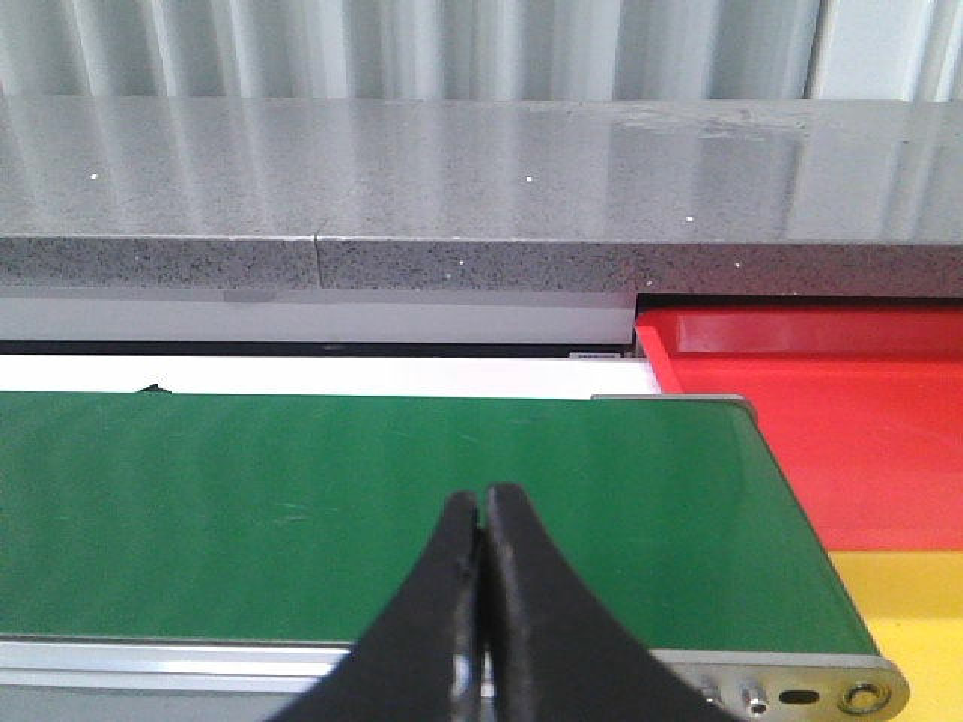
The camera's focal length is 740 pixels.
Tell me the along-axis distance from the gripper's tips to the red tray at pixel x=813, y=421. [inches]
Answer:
About 12.7 in.
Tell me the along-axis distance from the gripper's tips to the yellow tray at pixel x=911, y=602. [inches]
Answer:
About 6.7 in.
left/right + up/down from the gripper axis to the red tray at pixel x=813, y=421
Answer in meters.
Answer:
0.204 m right, 0.138 m down.
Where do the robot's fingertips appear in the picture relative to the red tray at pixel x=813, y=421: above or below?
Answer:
Below.
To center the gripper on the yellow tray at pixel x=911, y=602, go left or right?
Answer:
Right.
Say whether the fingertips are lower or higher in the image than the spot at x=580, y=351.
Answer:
Lower.
